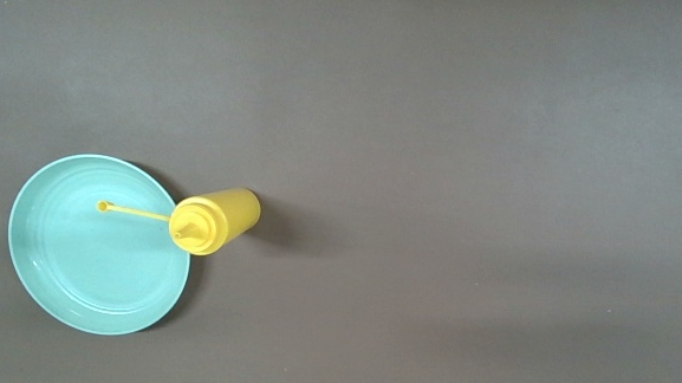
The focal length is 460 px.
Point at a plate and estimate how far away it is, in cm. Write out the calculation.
Pixel: (108, 273)
Endpoints: (71, 156), (123, 334)
Apparent size = √((123 − 71)² + (334 − 156)²) = 185 px
Physical size ≈ 19.9 cm
Depth = focal length × physical size / apparent size = 460 × 19.9 / 185 = 49.5 cm
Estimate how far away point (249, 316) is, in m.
0.527
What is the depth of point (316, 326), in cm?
52.8
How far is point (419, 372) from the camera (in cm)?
53.8
